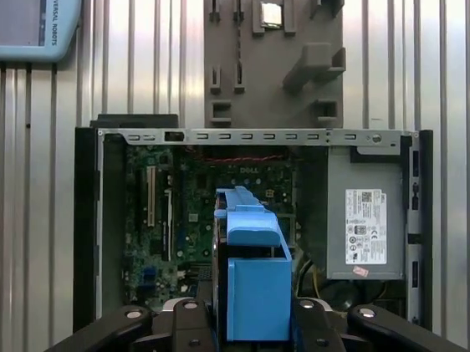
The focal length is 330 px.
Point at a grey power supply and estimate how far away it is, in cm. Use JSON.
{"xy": [365, 217], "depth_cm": 34.3}
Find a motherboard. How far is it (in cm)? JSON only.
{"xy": [207, 201], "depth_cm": 48.5}
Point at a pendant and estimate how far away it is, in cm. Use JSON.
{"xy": [14, 0], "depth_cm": 48.2}
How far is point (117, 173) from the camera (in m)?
0.420
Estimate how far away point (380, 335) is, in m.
0.100
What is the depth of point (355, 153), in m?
0.337
